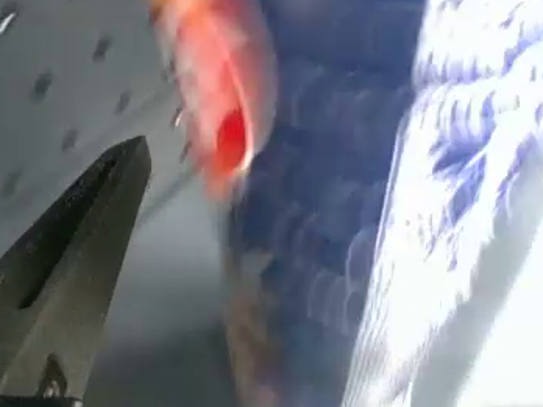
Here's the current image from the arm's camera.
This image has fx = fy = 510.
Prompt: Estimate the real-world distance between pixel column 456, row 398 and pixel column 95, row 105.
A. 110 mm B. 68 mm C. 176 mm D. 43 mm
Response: C. 176 mm

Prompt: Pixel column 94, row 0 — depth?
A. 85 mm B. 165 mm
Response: B. 165 mm

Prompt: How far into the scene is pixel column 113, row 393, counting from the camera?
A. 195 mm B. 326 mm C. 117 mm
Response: A. 195 mm

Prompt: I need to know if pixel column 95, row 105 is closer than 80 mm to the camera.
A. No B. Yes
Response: A. No

